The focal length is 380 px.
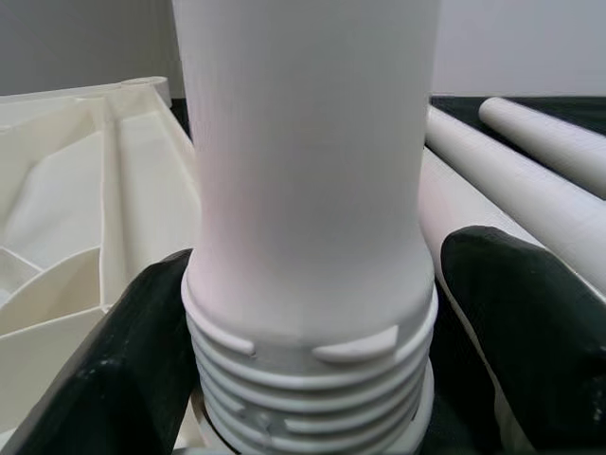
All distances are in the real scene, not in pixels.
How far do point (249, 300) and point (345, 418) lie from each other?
0.025 metres

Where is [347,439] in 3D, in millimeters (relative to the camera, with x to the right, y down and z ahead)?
(7, 36, 63)

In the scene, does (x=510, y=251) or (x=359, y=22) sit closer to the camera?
(x=359, y=22)

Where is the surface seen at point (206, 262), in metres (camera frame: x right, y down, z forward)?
(-0.016, 0.006, 0.063)

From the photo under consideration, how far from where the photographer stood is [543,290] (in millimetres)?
63

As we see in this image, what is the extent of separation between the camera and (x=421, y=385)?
2.83 inches

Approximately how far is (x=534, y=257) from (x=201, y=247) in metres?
0.059

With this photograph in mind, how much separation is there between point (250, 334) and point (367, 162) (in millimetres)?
31

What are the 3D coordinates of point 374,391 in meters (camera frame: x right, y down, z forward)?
(0.011, 0.027, 0.060)

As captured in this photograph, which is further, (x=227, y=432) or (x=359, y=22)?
(x=227, y=432)

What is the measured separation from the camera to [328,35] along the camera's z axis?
1.87 inches

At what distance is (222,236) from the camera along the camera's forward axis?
59 millimetres

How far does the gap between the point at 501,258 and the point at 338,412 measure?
41mm

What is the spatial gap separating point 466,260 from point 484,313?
13mm

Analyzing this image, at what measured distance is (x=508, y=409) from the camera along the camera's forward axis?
0.081 m

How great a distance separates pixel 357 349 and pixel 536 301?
31 millimetres

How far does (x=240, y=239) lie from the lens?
57 millimetres

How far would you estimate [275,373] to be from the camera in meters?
0.058

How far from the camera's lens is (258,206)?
0.055m

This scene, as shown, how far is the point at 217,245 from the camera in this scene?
0.198 feet
